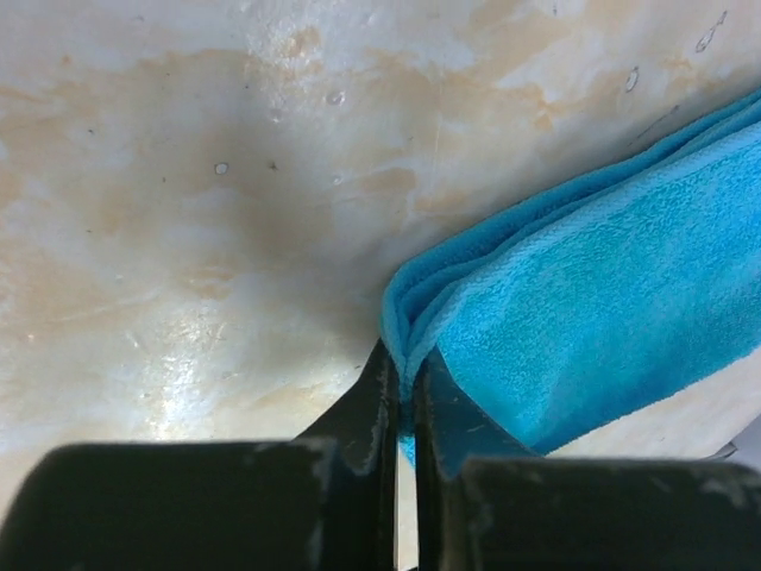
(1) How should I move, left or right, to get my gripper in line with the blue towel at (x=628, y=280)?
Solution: Going by the photo, right.
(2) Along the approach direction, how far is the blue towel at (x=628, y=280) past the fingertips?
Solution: Roughly 3.0 cm.
